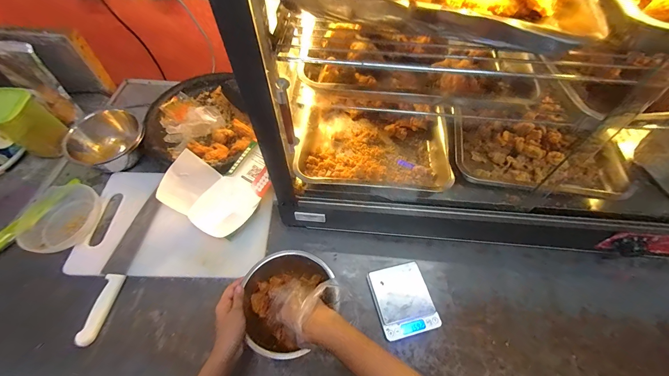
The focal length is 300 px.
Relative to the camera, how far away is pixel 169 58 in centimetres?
106.9

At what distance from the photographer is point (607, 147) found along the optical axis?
1.822ft

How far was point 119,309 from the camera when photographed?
0.571 metres

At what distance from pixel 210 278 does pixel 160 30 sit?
0.866 meters

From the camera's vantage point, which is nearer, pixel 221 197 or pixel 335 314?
pixel 335 314

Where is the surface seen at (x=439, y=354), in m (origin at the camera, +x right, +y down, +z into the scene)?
(0.184, 0.293, 0.526)

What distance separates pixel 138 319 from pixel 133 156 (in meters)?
0.388

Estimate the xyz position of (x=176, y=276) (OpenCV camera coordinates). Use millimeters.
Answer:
(-320, 178, 606)

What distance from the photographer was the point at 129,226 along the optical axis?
0.661 meters

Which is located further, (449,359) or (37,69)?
(37,69)

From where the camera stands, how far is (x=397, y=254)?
2.055 ft

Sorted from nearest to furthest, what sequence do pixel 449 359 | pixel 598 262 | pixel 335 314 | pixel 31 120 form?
pixel 335 314, pixel 449 359, pixel 598 262, pixel 31 120

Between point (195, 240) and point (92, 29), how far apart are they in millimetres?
817

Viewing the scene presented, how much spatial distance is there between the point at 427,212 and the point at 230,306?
14.96 inches

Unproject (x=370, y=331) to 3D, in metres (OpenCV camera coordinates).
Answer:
(0.065, 0.264, 0.550)

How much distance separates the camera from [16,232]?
2.127 ft

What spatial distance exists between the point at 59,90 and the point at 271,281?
81.0 cm

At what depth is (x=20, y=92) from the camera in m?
0.691

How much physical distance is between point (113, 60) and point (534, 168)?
4.209 ft

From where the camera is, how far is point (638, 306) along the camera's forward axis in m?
0.566

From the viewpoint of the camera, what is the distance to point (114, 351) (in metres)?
0.535

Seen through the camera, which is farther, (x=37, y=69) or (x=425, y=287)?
(x=37, y=69)

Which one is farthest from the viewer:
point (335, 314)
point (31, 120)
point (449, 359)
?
point (31, 120)
